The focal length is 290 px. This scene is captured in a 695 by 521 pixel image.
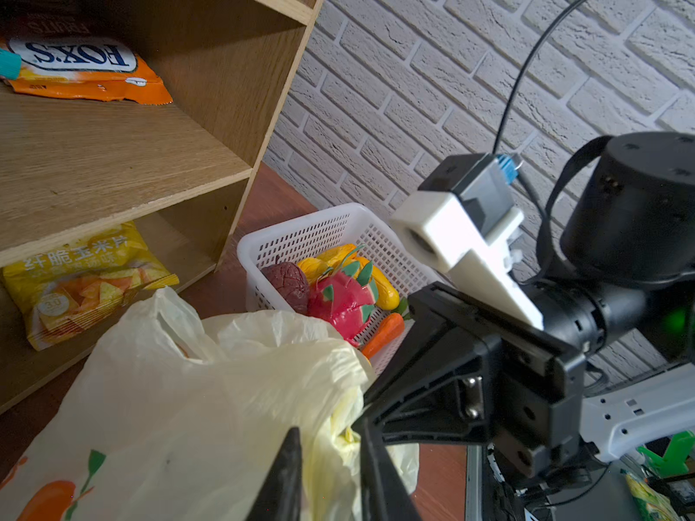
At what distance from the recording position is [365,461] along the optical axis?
0.257ft

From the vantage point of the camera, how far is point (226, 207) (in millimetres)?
370

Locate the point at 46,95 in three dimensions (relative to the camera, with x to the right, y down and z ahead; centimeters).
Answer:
(-24.4, -12.5, 22.9)

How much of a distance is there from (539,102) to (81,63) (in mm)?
651

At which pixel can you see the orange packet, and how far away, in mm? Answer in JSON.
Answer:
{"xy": [81, 67], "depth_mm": 254}

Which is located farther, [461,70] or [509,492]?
[461,70]

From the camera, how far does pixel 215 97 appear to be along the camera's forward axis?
317 mm

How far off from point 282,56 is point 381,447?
31.2 centimetres

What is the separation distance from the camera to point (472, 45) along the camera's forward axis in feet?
1.810

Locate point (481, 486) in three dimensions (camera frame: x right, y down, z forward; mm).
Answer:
(197, 312, 430)

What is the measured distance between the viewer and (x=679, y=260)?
15.2cm

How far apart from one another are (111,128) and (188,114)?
0.328 feet

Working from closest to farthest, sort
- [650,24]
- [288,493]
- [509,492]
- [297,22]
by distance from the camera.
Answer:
[288,493], [297,22], [509,492], [650,24]

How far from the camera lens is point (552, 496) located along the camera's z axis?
49.3 centimetres

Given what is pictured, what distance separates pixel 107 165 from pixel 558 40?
65.8 cm

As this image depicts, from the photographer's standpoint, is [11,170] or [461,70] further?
[461,70]

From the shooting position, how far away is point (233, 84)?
1.003 feet

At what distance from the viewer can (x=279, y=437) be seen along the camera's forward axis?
0.389 ft

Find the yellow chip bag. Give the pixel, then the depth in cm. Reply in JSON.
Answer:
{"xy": [81, 279], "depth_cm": 27.2}
